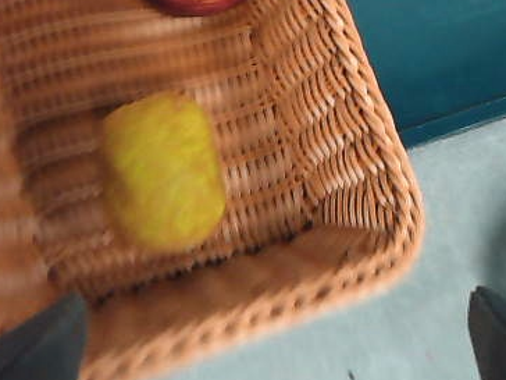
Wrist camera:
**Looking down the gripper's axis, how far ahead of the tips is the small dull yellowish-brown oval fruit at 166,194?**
About 0.136 m

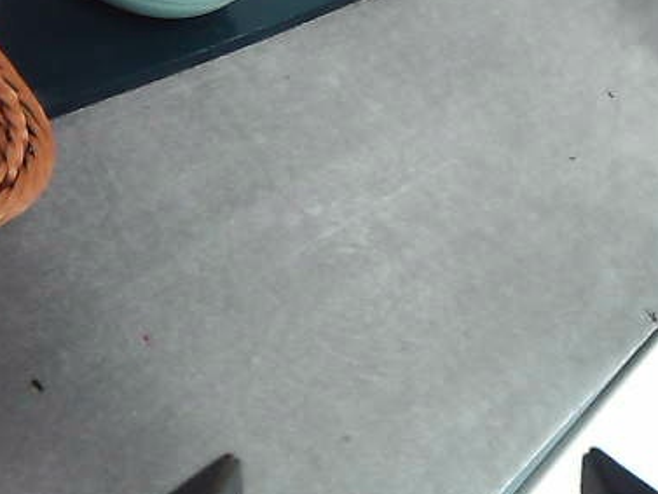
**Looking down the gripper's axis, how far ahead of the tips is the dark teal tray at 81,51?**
About 0.269 m

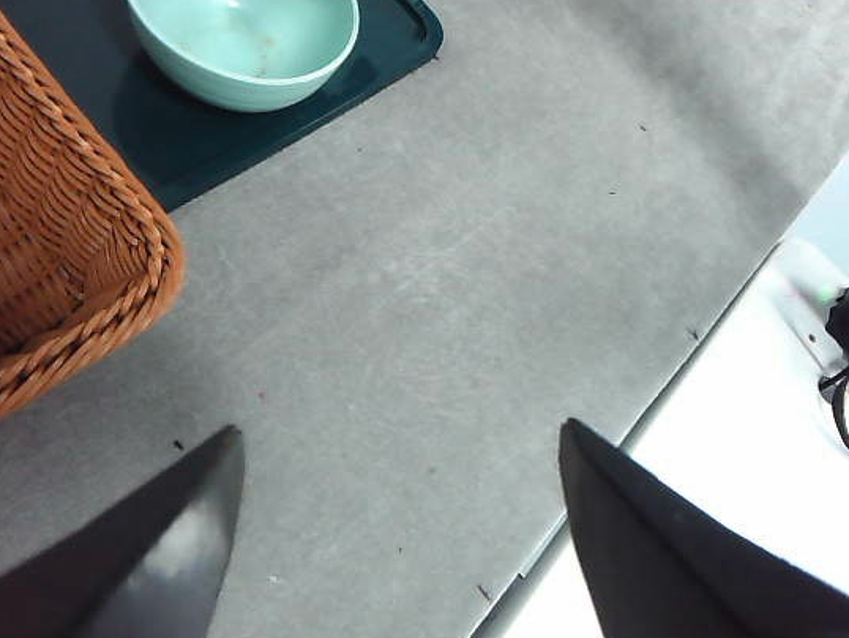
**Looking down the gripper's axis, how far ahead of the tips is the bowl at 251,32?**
About 0.348 m

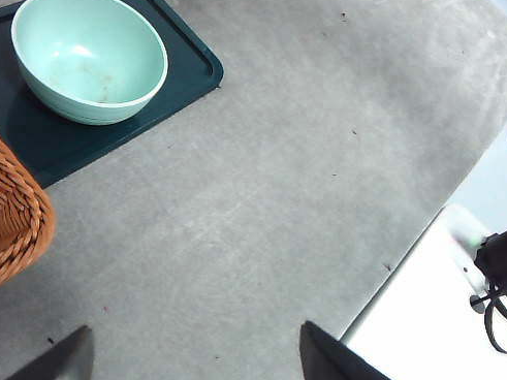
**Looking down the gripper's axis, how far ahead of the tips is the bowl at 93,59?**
About 0.352 m

